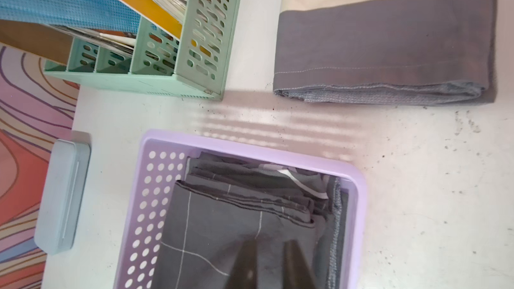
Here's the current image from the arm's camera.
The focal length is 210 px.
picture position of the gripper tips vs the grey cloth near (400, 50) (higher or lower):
lower
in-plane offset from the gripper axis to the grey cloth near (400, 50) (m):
0.124 to the right, 0.059 up
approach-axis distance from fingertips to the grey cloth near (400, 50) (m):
0.168
